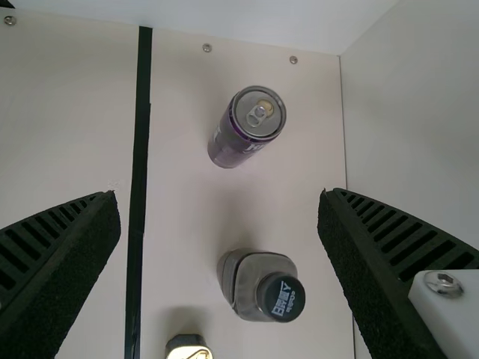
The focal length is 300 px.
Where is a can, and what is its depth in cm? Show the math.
Position in the image: (253, 120)
Opposite edges: (223, 116), (270, 141)
Size in the image = sqrt((270 - 223)^2 + (141 - 116)^2) = 53 px
Actual size: about 5.2 cm
Distance = focal length * actual size / size in the image = 300 * 5.2 / 53 = 29.4 cm
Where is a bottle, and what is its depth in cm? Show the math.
Position in the image: (262, 288)
Opposite edges: (260, 321), (262, 251)
Size in the image = sqrt((262 - 260)^2 + (321 - 251)^2) = 70 px
Actual size: about 6.4 cm
Distance = focal length * actual size / size in the image = 300 * 6.4 / 70 = 27.4 cm
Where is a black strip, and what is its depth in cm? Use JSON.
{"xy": [144, 72], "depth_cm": 41.0}
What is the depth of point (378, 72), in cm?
40.6
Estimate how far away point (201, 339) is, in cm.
36.1
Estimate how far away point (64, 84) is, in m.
0.382
